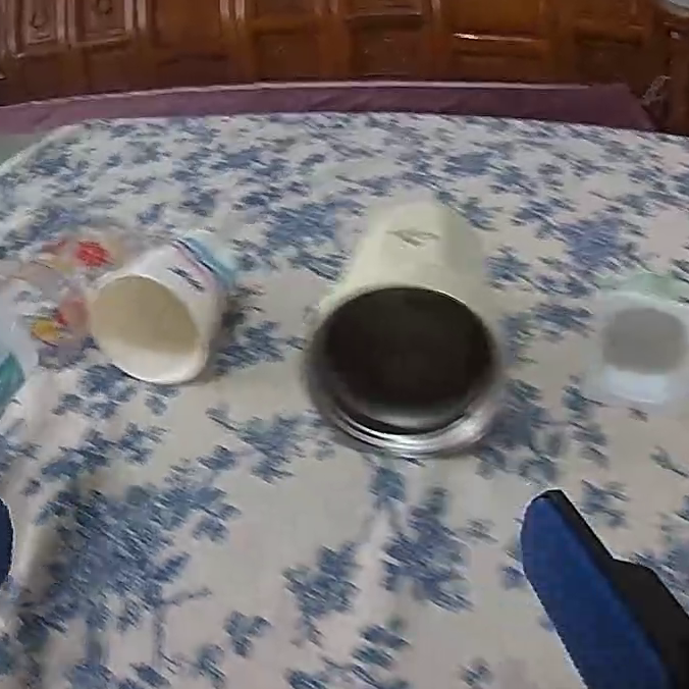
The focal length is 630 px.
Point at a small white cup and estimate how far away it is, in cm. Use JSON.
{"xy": [154, 311], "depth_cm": 34.1}
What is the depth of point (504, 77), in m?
1.17
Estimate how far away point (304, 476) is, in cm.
28.7
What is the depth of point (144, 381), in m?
0.36
